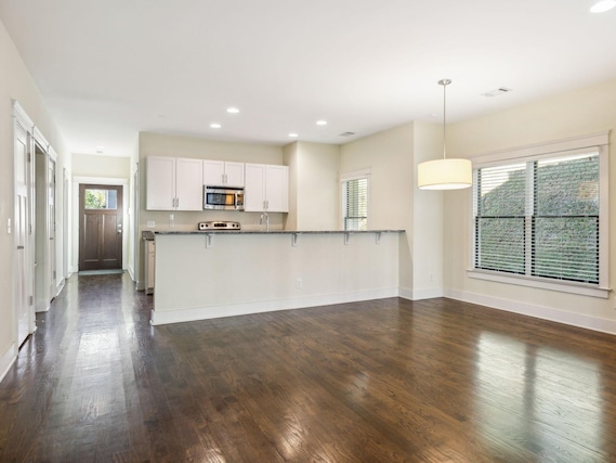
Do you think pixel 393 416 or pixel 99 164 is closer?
pixel 393 416

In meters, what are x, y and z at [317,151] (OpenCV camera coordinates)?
(0.19, -1.54, 7.54)

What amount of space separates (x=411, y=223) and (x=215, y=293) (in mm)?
2966

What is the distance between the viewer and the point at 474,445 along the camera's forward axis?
2.00 metres

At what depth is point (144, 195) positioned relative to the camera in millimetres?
6793

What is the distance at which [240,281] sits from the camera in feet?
16.2

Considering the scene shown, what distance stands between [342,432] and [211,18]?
2.97 meters

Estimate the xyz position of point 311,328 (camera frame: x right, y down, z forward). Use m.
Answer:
(0.04, 1.05, 4.29)

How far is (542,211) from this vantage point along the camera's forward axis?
15.3ft

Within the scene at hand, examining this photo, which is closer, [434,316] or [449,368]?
[449,368]

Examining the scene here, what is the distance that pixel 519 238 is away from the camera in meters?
4.97

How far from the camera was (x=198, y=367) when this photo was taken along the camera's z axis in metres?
3.15

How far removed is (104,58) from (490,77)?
381 centimetres

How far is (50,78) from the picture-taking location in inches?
168

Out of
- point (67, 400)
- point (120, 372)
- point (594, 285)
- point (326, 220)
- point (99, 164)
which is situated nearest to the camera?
point (67, 400)

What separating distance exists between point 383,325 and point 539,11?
10.4 ft

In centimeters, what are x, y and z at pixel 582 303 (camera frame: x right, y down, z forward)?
(306, 80, 428)

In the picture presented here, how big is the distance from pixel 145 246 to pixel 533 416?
5.83 metres

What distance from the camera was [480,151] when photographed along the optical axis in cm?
548

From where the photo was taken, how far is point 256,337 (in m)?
3.95

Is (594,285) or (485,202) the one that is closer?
(594,285)

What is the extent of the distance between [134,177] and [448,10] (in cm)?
657

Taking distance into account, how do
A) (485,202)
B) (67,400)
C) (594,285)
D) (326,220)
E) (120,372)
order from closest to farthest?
(67,400) < (120,372) < (594,285) < (485,202) < (326,220)
